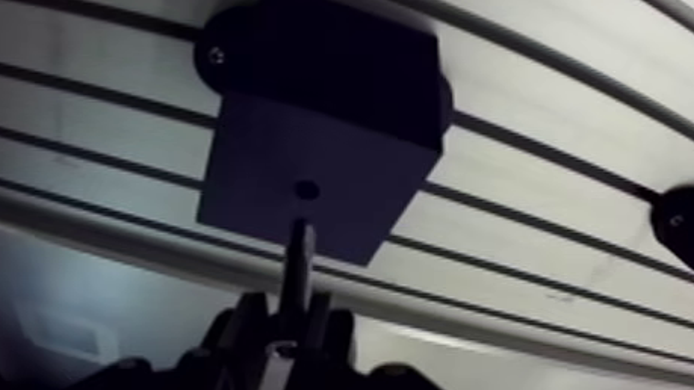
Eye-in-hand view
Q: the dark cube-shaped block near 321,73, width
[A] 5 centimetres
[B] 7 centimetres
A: B
